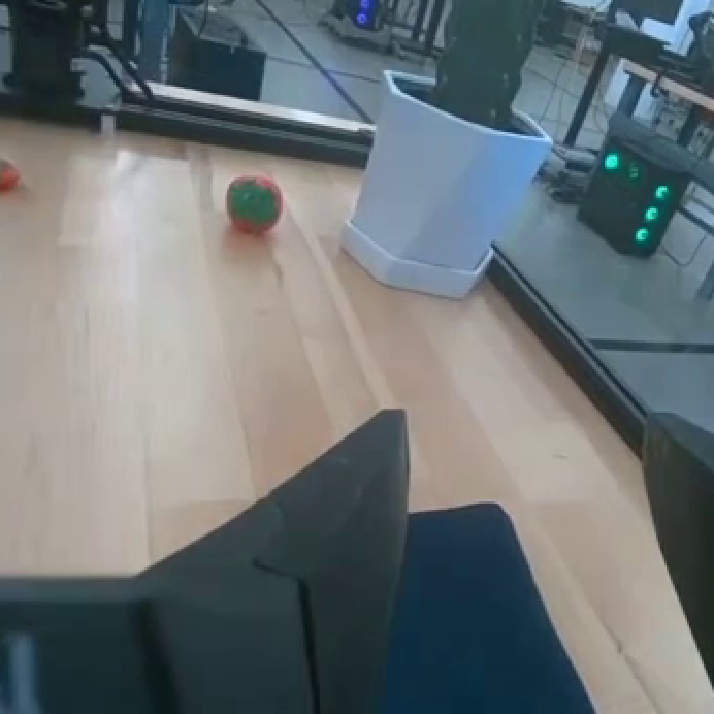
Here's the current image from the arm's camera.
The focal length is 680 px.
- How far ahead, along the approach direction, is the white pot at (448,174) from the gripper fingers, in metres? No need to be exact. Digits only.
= 0.40
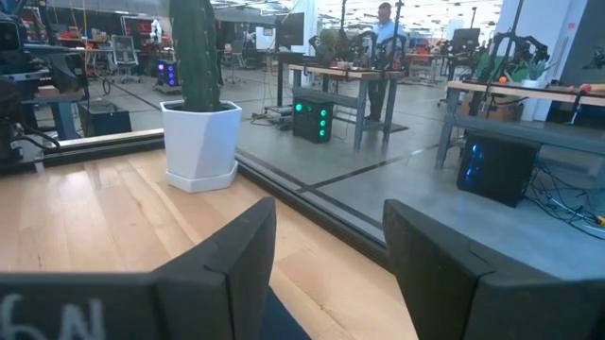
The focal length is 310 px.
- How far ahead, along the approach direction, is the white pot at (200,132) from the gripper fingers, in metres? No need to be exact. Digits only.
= 0.39
